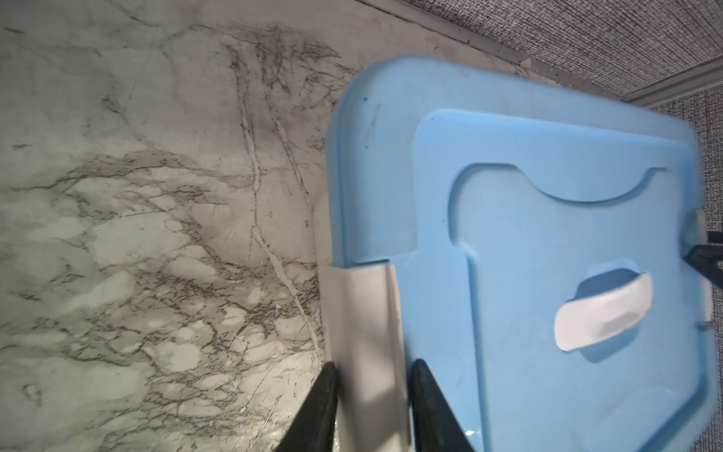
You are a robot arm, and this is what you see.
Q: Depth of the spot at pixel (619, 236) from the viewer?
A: 159 mm.
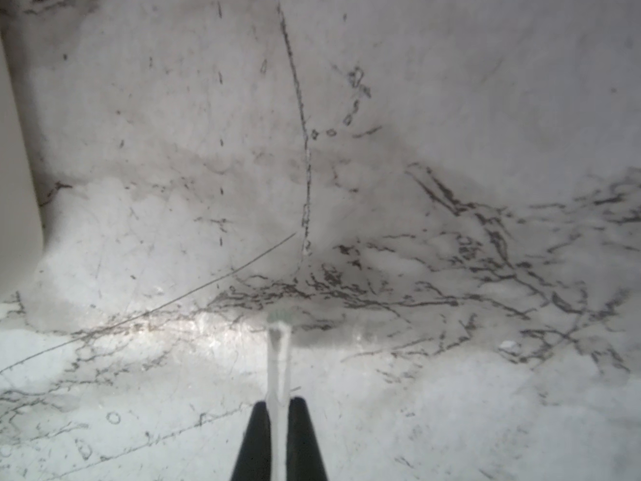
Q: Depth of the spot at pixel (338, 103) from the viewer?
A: 91 mm.
